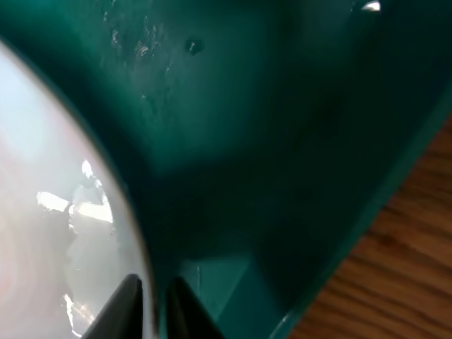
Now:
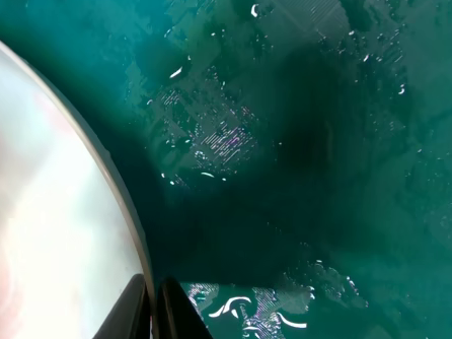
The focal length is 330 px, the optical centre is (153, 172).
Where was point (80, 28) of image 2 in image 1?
out of view
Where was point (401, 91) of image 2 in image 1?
out of view
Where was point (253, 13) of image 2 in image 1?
out of view
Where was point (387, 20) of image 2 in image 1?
out of view
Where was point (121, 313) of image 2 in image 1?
on the gripper
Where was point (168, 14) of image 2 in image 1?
out of view
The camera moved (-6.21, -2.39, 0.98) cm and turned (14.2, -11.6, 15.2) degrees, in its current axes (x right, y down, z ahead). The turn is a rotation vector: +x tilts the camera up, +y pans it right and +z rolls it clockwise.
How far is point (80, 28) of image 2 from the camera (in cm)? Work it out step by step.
Match in image 1: out of view, so can't triangulate
Depth by eye ~ 9.2 cm
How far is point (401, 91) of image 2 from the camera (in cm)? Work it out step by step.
Match in image 1: out of view, so can't triangulate
Depth by eye ~ 7.3 cm
